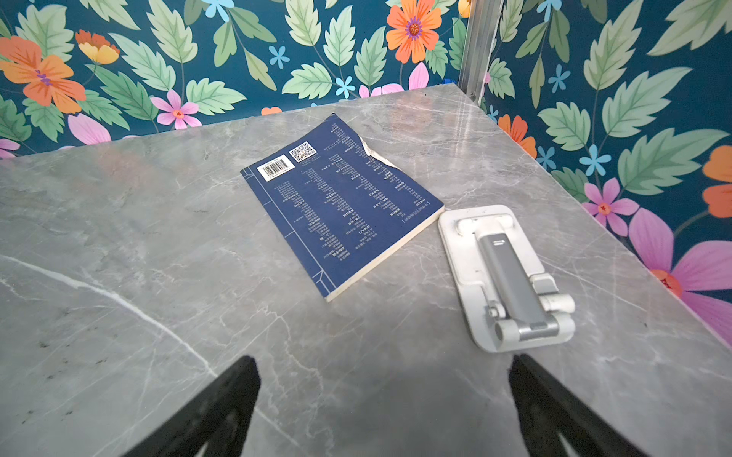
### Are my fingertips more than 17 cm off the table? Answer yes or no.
no

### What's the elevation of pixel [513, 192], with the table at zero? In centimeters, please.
approx. 0.0 cm

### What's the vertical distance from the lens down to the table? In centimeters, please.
approx. 17.8 cm

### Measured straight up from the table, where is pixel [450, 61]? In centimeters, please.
approx. 2.7 cm

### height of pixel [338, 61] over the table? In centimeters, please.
approx. 4.9 cm

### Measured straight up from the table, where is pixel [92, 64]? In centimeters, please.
approx. 8.2 cm

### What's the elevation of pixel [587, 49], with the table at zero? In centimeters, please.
approx. 7.6 cm

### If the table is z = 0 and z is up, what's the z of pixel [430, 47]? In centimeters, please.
approx. 5.0 cm

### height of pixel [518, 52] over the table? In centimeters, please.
approx. 4.9 cm

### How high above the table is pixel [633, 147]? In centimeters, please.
approx. 2.3 cm

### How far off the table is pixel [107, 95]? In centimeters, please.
approx. 4.8 cm

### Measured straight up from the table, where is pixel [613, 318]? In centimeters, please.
approx. 0.0 cm

